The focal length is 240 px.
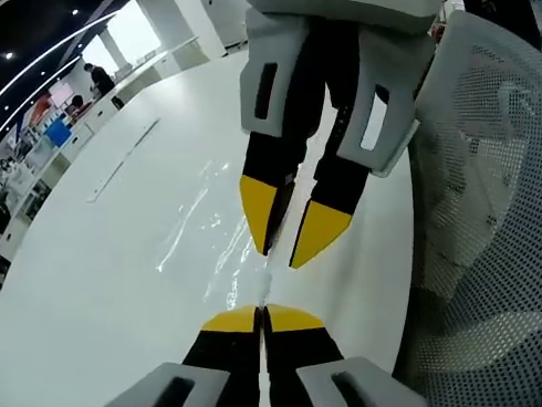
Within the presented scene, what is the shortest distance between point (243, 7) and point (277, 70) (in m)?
5.217

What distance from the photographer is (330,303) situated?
0.176 metres

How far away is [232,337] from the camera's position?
80 mm

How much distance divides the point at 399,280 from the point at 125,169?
0.545 m

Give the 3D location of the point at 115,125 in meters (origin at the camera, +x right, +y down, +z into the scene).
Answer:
(-0.656, -0.330, 0.794)

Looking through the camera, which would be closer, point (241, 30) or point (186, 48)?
point (186, 48)

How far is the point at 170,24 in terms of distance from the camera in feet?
10.382

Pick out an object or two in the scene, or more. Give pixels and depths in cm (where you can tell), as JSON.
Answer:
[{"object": "clear plastic zip bag", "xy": [211, 229]}, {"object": "thin dark strip", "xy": [123, 160], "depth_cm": 50.1}, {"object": "white table", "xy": [106, 295], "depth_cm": 24.7}]

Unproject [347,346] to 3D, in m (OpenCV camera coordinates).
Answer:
(0.060, 0.110, 0.148)

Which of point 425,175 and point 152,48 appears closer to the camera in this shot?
point 425,175

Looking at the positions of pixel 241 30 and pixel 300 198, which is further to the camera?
pixel 241 30

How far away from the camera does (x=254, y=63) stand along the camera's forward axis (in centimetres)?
10.4

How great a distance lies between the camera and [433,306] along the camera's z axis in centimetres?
13.8

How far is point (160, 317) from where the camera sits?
0.209 meters

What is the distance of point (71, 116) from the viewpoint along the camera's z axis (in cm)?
266.7

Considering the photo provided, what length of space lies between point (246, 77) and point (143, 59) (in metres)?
5.708

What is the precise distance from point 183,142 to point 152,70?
291.1 centimetres

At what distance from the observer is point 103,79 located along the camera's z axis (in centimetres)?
282.2
